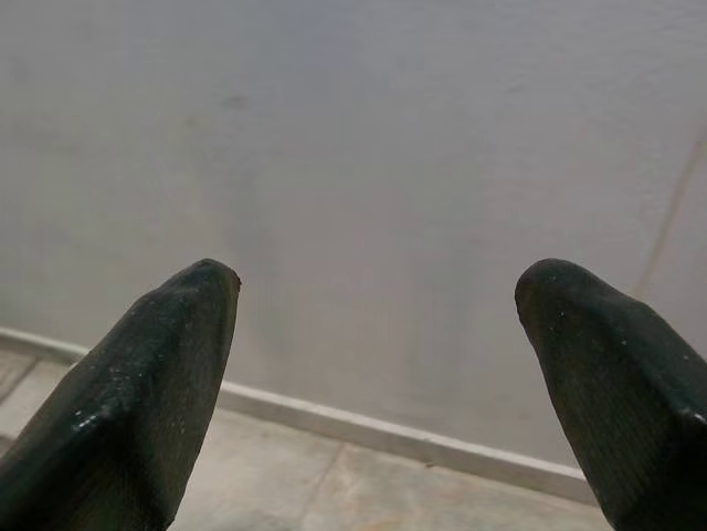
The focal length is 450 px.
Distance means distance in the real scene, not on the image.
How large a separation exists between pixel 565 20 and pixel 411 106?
14.9cm

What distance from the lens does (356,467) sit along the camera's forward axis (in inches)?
33.64

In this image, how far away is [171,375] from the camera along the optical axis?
6.6 centimetres

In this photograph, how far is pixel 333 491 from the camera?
826 millimetres

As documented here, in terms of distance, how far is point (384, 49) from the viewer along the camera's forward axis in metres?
0.429

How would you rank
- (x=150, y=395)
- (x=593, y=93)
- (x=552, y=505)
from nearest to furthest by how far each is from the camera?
(x=150, y=395) → (x=593, y=93) → (x=552, y=505)

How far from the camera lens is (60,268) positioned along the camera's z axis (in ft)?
2.765

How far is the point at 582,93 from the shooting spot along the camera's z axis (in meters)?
0.400

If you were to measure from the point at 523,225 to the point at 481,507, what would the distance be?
1.841ft

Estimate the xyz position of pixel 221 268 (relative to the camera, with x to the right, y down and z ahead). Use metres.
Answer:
(-0.028, 0.002, 0.098)

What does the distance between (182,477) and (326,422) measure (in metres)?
0.843

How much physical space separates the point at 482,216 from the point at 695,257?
0.215 m

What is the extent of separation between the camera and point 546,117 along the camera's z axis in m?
0.422

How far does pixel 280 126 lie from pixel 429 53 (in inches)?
7.33

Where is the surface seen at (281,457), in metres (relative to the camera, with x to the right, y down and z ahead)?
(-0.137, 0.387, 0.877)

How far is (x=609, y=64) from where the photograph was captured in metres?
0.382

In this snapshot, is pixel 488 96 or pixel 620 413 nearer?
pixel 620 413

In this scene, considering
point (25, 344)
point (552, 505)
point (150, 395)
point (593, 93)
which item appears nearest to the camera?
point (150, 395)

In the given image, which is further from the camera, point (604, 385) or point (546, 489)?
point (546, 489)

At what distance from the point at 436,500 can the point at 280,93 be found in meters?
0.726

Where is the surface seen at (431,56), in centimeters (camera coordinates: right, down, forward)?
(7.5, -18.9, 42.1)

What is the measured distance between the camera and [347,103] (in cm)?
47.4

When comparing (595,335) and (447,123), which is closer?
(595,335)
